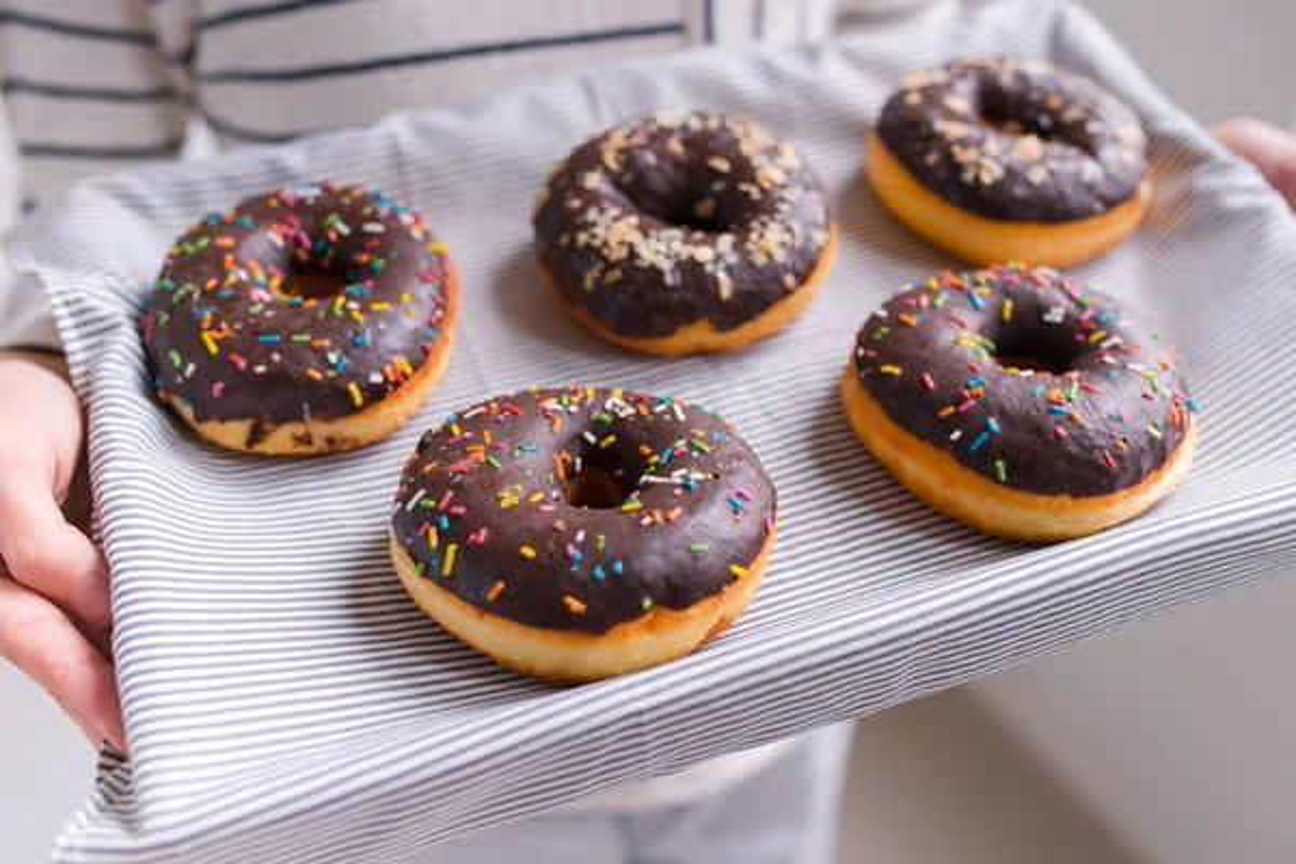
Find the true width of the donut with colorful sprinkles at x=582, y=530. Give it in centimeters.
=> The donut with colorful sprinkles at x=582, y=530: about 8.9 cm.
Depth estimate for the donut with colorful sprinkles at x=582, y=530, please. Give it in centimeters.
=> 44.4 cm or so.
